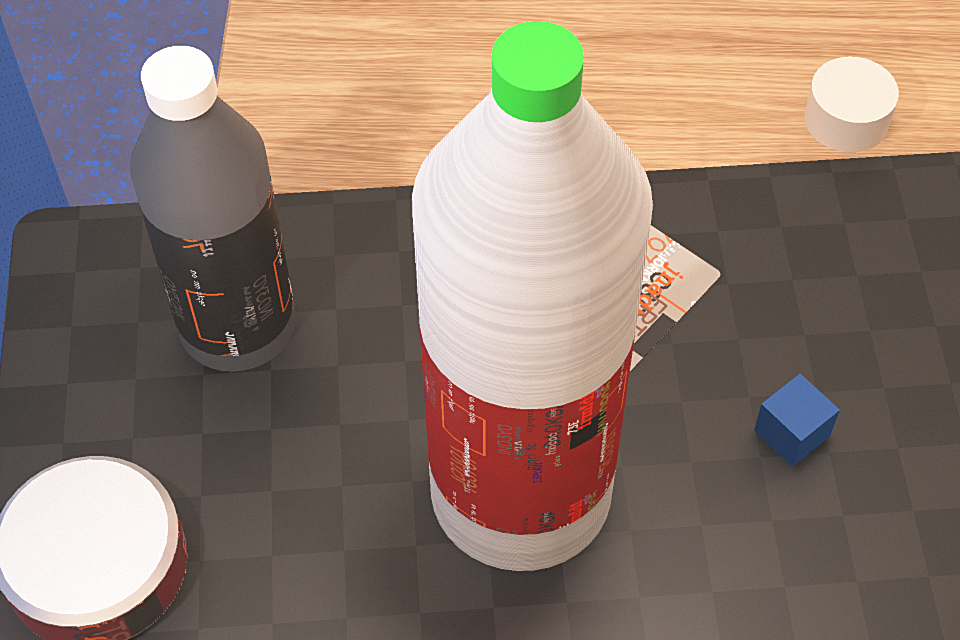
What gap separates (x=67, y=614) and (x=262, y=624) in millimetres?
89

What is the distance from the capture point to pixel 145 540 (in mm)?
742

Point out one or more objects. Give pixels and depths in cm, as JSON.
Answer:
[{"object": "bottle", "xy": [211, 216], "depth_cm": 72.0}]

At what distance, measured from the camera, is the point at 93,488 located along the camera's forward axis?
0.756 m

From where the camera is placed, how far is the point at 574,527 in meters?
0.746

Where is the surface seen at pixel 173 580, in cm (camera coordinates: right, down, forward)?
(-14.0, 11.9, 75.0)

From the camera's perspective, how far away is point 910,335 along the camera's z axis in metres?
0.840

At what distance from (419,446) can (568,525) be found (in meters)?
0.101

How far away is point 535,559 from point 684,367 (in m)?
0.136

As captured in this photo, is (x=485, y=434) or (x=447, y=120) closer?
(x=485, y=434)

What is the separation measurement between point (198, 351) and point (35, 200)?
594 millimetres

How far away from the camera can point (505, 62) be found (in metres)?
0.530

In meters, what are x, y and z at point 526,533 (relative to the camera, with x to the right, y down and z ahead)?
(0.021, 0.096, 0.736)

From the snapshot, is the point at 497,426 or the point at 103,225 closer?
the point at 497,426

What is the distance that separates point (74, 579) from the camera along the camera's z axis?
2.400ft

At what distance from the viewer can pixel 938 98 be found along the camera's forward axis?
926 millimetres

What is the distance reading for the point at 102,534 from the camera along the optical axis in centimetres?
74.3

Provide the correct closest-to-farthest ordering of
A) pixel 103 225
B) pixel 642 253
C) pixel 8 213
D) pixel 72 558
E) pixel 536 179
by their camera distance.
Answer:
pixel 536 179 → pixel 642 253 → pixel 72 558 → pixel 103 225 → pixel 8 213
